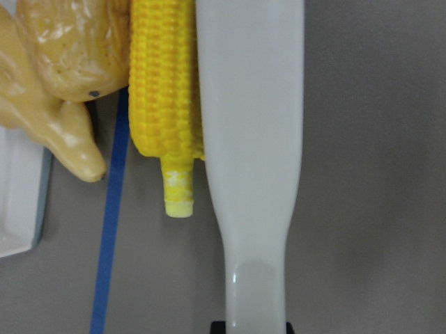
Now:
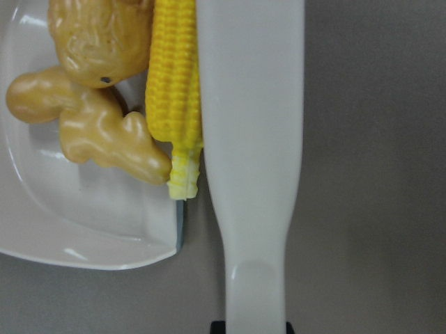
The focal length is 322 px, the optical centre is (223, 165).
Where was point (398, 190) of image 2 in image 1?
hidden
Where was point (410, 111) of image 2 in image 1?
hidden
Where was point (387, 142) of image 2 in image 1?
hidden
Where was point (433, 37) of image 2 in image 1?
hidden
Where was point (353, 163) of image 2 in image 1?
hidden
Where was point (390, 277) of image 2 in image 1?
hidden
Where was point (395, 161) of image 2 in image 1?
hidden
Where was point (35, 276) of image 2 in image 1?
out of view
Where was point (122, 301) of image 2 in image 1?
out of view
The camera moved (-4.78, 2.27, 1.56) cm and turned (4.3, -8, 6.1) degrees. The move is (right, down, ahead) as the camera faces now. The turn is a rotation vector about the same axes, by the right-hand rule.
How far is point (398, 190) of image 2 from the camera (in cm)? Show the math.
Same point in image 1: hidden, so can't triangulate
Depth by eye ≈ 17.4 cm
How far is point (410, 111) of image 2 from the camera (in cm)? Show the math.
Same point in image 1: hidden, so can't triangulate
Depth by eye ≈ 17.0 cm
